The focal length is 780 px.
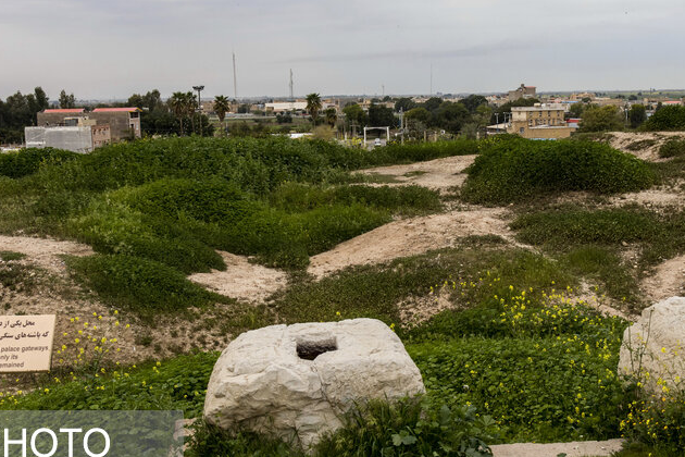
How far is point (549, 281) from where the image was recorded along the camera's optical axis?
1116 cm

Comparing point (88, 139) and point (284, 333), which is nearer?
point (284, 333)

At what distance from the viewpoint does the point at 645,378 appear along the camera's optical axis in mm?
6480

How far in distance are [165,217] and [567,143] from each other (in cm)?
1014

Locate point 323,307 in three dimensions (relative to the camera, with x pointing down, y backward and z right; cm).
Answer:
(114, -1134, -27)

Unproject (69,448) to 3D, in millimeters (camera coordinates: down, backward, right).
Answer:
(1568, -5561, -1946)

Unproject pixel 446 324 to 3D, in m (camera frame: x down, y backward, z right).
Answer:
(1.26, -10.20, 1.36)

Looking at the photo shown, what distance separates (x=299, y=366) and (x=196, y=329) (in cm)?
475

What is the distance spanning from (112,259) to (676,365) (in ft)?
27.5

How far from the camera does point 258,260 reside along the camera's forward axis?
564 inches

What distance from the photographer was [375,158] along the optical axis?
25.6 metres

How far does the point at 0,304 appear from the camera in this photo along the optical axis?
34.6ft

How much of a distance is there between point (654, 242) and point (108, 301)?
910cm

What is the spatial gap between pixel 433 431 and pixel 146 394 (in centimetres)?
232

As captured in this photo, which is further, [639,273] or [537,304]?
[639,273]

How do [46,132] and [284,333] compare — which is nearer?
[284,333]

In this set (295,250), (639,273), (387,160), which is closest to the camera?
(639,273)

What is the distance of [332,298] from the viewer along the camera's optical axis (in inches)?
457

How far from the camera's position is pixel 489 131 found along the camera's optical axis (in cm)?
6095

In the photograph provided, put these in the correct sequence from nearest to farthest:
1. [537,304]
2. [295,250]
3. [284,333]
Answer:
[284,333]
[537,304]
[295,250]

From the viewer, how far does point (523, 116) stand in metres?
77.9

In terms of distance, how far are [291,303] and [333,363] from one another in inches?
215

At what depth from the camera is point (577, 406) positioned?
6827 millimetres
